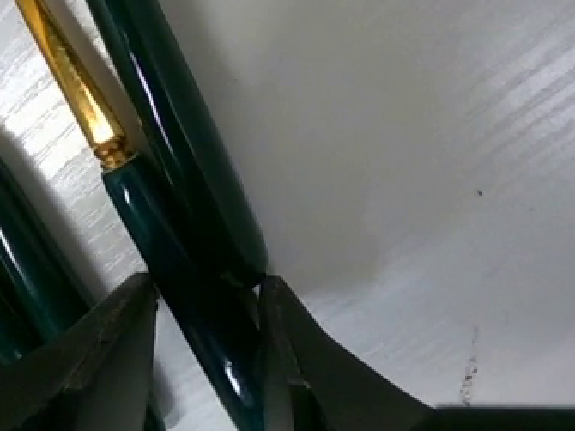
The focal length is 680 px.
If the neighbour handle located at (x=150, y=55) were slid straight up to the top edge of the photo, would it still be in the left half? yes
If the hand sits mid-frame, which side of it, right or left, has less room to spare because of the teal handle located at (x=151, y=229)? left
